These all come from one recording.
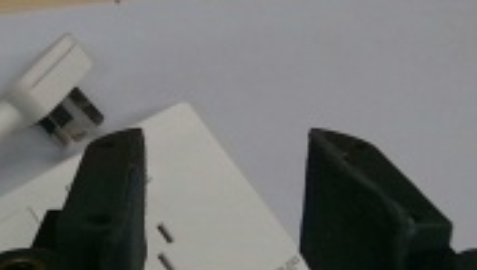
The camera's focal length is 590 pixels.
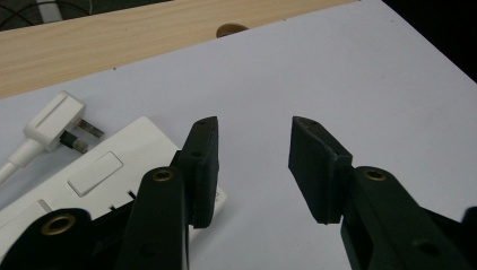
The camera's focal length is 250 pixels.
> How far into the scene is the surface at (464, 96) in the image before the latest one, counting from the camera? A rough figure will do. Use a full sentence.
The camera is 33 centimetres from the surface at (464, 96) in the image before the latest one.
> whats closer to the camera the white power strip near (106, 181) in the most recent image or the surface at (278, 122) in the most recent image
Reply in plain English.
The white power strip near (106, 181) in the most recent image, by the look of it.
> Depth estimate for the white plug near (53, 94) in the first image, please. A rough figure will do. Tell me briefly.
Maybe 21 centimetres.
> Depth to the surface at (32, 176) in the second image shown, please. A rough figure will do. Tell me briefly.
About 16 centimetres from the camera.
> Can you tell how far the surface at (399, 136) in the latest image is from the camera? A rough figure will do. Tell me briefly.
Around 25 centimetres.
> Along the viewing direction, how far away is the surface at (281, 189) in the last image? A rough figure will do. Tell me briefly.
Approximately 19 centimetres.
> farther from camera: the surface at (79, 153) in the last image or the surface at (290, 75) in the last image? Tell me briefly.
The surface at (290, 75) in the last image, I'd say.
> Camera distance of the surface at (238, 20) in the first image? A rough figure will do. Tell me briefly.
30 centimetres from the camera.
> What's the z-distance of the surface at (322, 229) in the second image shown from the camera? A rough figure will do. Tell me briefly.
Depth: 19 centimetres.
